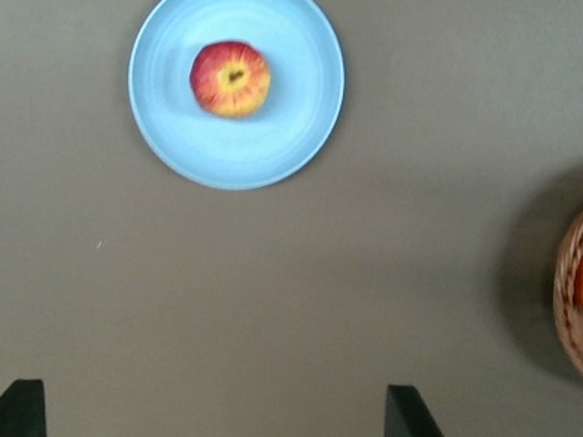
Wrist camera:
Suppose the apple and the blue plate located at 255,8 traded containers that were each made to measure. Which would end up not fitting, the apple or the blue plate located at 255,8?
the blue plate
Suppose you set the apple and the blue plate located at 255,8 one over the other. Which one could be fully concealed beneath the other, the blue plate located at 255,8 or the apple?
the apple
